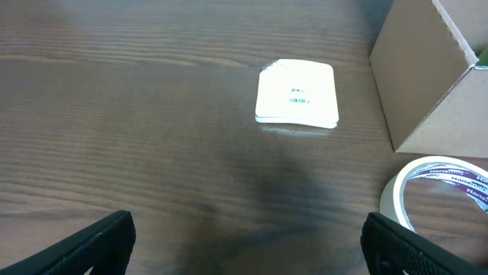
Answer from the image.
1. Taking leftward in the camera view as positive, is the sideways position of the white tape roll at pixel 446,169 minus that of the gripper negative or positive?
A: positive
B: negative
B: negative
2. Would tapping the box at pixel 432,38 from the right move it closer to the middle of the image?
A: no
B: yes
B: yes
